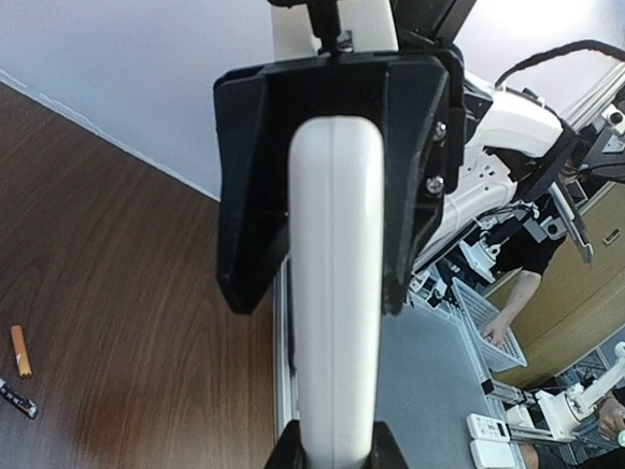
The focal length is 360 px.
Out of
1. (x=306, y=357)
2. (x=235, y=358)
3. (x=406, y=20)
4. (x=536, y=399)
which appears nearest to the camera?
(x=306, y=357)

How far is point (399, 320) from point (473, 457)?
288mm

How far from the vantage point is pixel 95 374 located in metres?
0.256

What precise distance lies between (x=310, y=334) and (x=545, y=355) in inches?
111.28

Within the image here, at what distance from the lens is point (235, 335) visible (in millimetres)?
392

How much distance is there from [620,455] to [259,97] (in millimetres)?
1215

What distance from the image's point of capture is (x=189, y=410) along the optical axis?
0.956ft

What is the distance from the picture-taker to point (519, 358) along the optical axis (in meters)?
0.982

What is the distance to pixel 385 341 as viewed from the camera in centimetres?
56.8

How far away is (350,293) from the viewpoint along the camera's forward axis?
6.0 centimetres

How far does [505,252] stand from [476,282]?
176mm

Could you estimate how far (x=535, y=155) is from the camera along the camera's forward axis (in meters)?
0.331

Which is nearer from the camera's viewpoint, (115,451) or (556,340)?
(115,451)

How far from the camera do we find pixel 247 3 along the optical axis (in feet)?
1.433

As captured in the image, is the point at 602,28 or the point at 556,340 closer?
the point at 602,28

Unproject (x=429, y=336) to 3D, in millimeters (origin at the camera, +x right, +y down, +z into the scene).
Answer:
(235, 204, 682)

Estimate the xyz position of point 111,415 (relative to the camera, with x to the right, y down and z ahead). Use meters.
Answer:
(-0.168, 0.146, 0.240)
